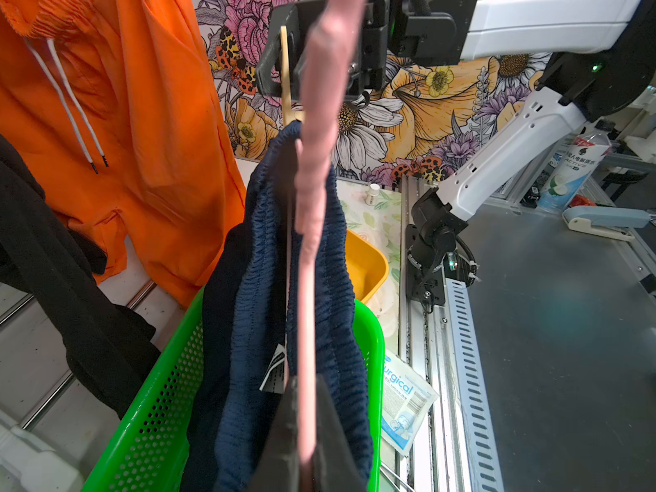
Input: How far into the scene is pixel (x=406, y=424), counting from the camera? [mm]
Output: 394
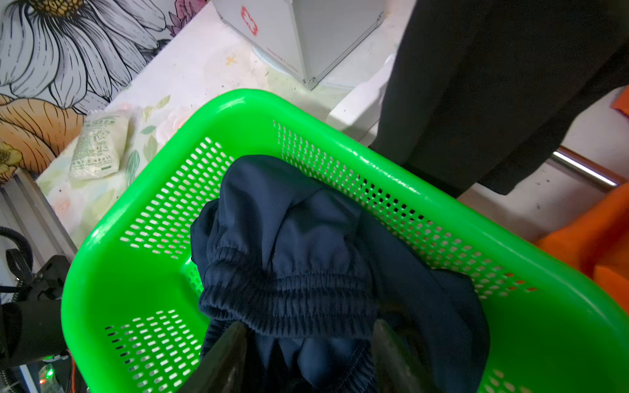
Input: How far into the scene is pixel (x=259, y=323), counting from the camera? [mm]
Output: 142
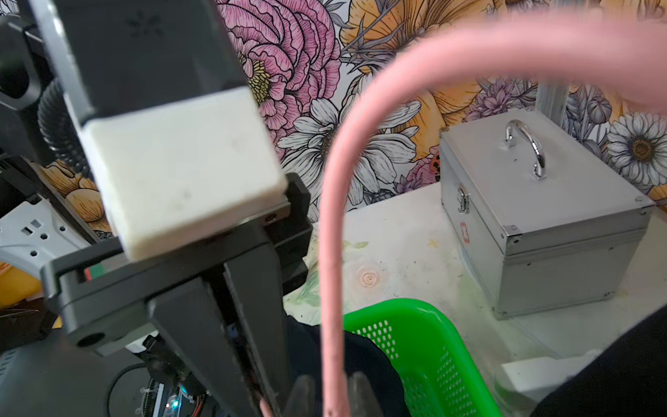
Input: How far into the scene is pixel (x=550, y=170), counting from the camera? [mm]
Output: 426
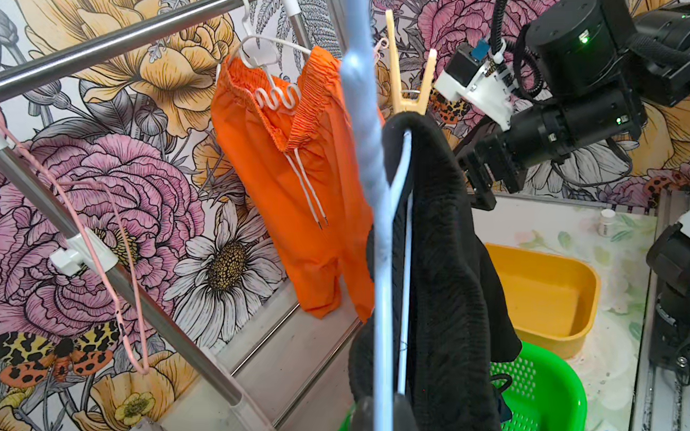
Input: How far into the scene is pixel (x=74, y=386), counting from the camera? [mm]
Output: 645
